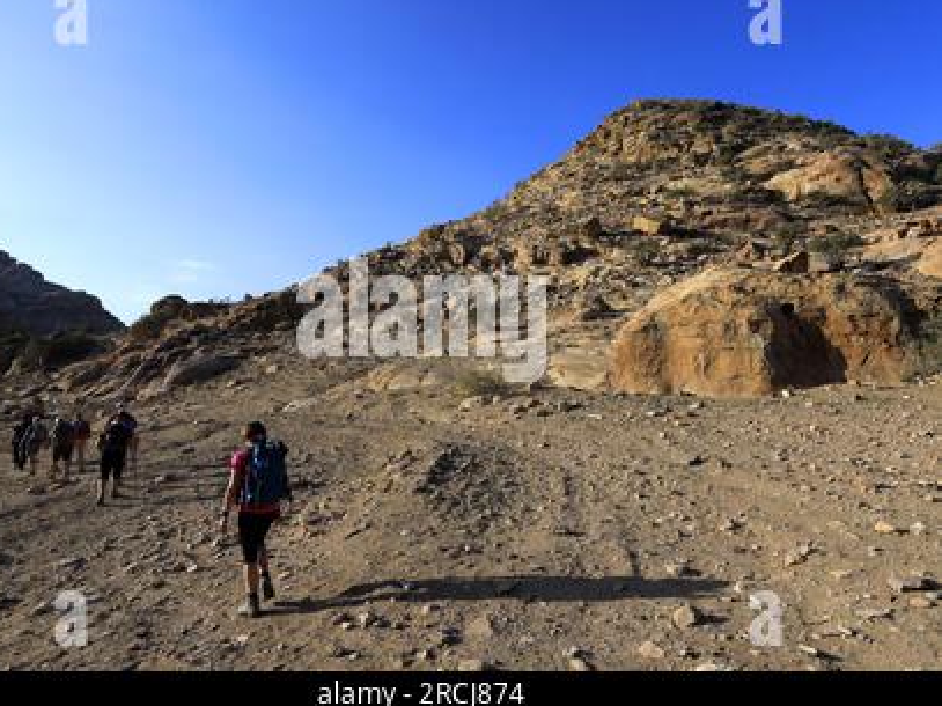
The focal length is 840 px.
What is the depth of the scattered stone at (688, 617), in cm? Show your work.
Edge pixels: (670, 616), (702, 616)
Real size: about 21.6 cm
Size in the image = 702 - 670 = 32 px
Distance = focal length * real size / size in the image = 840 * 21.6 / 32 = 567.0 cm
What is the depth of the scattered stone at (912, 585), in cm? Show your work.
Edge pixels: (889, 584), (941, 585)
Real size: about 36.6 cm
Size in the image = sqrt((941 - 889)^2 + (585 - 584)^2) = 52 px
Distance = focal length * real size / size in the image = 840 * 36.6 / 52 = 591.2 cm
